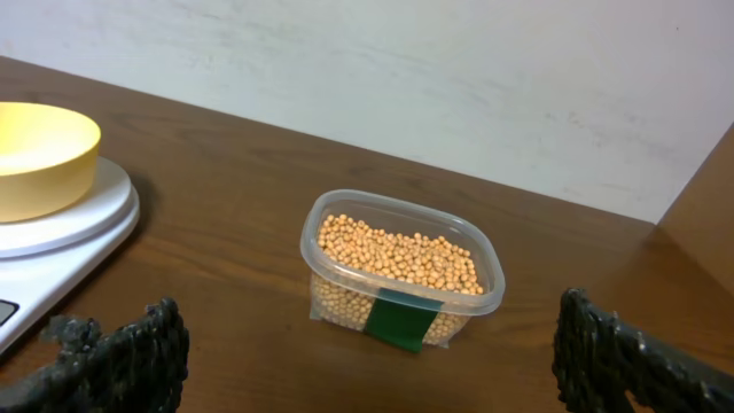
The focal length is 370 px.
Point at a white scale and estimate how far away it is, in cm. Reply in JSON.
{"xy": [54, 246], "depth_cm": 26.1}
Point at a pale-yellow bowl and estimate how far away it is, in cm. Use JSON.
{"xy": [49, 135], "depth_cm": 31.1}
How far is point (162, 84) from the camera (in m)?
0.580
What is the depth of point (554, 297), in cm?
40.1
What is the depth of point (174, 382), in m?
0.092
